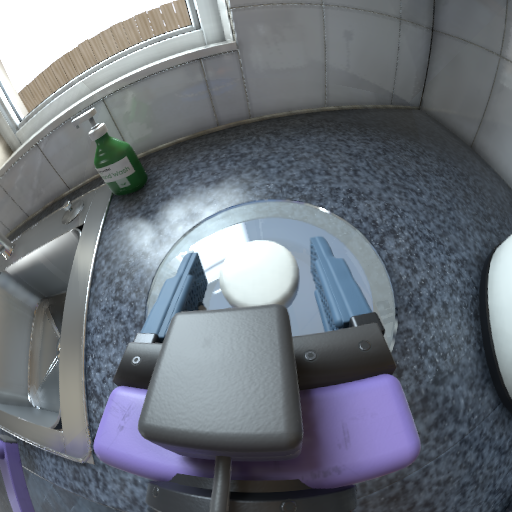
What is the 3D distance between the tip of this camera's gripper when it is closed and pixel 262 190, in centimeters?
16.7

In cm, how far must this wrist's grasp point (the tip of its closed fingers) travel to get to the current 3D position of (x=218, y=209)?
15.4

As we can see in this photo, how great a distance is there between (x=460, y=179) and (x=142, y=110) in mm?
607

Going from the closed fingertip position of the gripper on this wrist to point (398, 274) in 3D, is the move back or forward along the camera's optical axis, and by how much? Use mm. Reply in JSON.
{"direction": "forward", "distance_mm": 47}

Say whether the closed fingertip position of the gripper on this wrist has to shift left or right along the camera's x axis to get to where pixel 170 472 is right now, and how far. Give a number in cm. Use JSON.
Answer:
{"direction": "left", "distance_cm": 2.1}

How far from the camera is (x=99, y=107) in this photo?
30.0cm

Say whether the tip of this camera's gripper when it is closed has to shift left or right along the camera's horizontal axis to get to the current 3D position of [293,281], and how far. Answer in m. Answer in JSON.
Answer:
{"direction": "right", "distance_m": 0.024}

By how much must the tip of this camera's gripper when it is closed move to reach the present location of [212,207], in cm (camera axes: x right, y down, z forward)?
(-5.8, -6.8, 13.5)

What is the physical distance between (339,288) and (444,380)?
0.18 metres

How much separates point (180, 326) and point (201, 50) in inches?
17.52

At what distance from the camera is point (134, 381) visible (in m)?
0.06

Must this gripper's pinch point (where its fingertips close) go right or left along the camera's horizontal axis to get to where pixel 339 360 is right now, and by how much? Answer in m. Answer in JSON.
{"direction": "right", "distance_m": 0.025}

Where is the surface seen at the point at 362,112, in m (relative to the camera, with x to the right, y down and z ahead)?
(0.247, -0.333, 0.413)

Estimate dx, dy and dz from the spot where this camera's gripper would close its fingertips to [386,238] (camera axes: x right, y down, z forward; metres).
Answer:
(0.150, -0.024, 0.072)

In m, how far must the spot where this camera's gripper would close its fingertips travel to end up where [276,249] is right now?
0.02

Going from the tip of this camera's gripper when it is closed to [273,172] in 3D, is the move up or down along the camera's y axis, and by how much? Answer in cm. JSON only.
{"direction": "up", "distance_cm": 12.6}

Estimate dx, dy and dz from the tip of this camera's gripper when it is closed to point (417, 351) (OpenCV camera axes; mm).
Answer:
(151, 85, 3)

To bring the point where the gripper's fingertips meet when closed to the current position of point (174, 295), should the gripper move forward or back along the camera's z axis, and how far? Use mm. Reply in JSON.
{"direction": "back", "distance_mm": 43}

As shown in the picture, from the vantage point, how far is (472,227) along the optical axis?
21.7 centimetres

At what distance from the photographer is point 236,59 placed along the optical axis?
1.004ft
